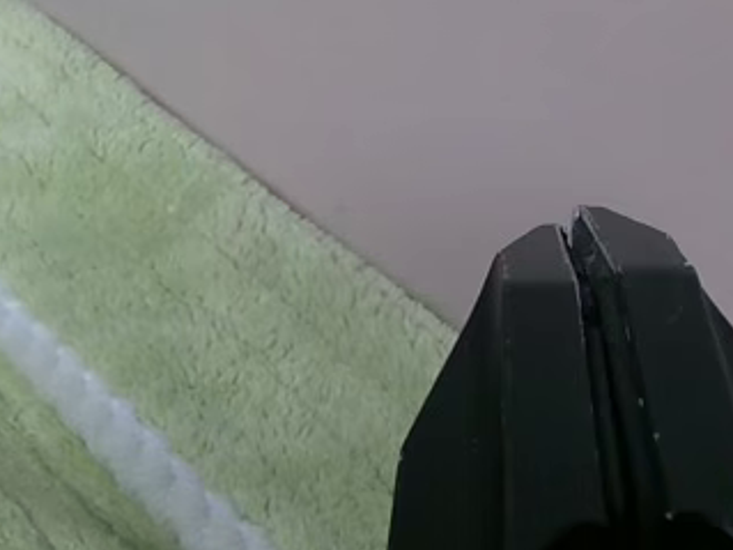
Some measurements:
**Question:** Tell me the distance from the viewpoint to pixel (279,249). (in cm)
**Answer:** 18.8cm

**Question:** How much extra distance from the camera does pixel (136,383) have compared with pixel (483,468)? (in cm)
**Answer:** 10.2cm

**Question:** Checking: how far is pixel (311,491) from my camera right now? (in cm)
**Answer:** 14.6cm

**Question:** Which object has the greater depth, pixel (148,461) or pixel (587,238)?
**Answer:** pixel (148,461)

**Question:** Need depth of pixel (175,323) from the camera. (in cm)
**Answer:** 17.5cm

